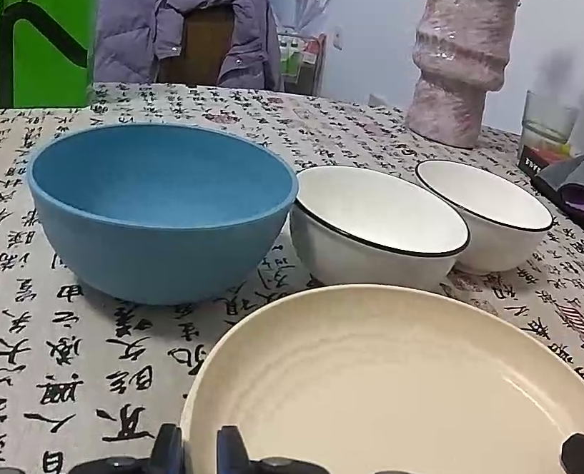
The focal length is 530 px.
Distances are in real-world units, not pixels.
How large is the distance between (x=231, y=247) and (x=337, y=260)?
7.1 cm

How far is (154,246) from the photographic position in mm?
234

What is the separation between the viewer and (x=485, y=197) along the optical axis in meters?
0.445

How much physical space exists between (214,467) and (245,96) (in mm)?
663

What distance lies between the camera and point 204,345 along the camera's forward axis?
0.273m

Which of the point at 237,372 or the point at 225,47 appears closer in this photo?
the point at 237,372

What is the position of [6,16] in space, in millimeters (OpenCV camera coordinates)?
(-320, -273, 527)

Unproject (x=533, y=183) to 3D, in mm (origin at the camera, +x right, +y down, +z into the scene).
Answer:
(307, -75, 627)

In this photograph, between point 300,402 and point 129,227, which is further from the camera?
point 129,227

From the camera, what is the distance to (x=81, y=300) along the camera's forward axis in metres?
0.286

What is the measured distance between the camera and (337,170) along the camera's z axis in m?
0.373

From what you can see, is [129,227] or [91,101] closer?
[129,227]

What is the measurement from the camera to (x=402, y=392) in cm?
22.5

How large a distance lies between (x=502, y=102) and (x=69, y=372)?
112.8cm

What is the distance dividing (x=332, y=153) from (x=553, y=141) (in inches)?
15.39

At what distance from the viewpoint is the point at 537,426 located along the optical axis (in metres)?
0.219

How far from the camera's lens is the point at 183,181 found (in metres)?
0.356

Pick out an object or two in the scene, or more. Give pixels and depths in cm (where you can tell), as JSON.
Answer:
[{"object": "pink vase", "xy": [464, 56], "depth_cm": 67.1}, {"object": "green paper bag", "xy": [23, 1], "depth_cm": 52.5}, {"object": "blue bowl", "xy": [161, 220]}, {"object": "purple jacket", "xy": [174, 21], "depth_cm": 121.4}]
